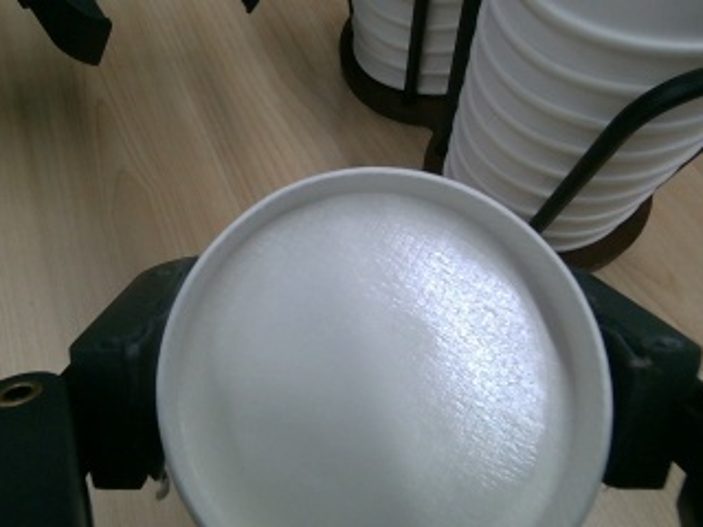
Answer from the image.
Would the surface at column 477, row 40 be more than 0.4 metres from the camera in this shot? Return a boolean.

false

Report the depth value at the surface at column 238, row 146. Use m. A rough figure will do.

The camera is 0.27 metres from the surface at column 238, row 146.

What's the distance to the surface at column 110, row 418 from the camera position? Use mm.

70 millimetres or so.

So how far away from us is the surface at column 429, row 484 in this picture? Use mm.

76 millimetres or so.

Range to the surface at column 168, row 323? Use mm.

Somewhere near 74 millimetres.

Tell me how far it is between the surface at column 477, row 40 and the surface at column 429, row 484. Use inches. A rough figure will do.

I'd say 6 inches.

